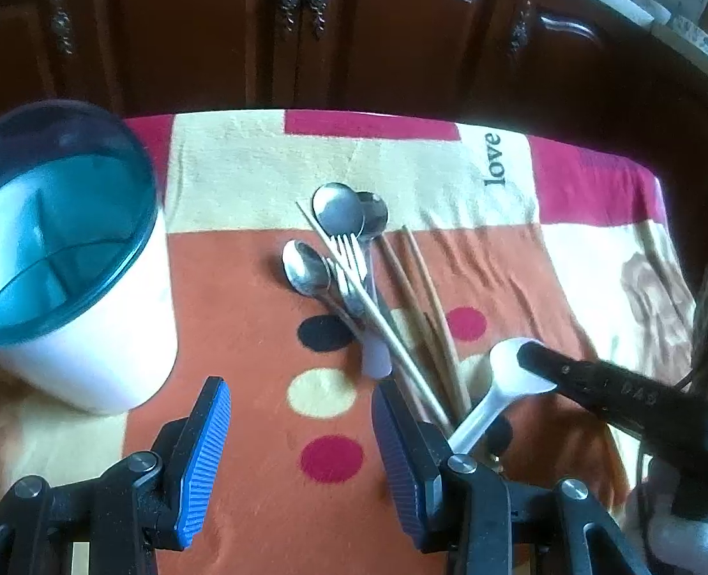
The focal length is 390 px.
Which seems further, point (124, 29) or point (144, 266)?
point (124, 29)

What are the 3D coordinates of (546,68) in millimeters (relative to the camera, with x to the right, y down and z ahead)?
(433, -468, 685)

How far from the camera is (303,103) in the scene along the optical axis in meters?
0.693

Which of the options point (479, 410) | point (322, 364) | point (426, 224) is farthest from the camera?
point (426, 224)

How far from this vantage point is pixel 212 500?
7.00 inches

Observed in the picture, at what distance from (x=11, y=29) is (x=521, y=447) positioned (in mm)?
908

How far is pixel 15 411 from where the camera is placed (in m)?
0.172

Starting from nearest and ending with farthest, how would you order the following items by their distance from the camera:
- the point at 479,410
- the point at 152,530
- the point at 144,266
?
the point at 152,530 < the point at 144,266 < the point at 479,410

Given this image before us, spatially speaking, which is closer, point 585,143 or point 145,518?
point 145,518

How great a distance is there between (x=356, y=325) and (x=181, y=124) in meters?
0.217

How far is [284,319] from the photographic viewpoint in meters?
0.254

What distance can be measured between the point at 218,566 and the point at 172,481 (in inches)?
5.44

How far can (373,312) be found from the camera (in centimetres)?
24.7

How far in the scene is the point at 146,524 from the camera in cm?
5.9

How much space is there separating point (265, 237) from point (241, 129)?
9.5 cm

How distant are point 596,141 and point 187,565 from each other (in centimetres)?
115.6

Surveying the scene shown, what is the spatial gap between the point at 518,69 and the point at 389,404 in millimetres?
831

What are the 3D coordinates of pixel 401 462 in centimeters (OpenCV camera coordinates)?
(1.2, 4.1, 8.6)

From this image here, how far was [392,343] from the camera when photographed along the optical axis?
240 mm

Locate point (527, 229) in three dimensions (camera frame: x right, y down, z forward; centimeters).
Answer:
(16.7, -5.5, 34.7)

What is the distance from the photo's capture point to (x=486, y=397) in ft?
0.743

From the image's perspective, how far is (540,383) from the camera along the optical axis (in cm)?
22.7

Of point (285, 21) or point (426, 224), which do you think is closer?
point (426, 224)
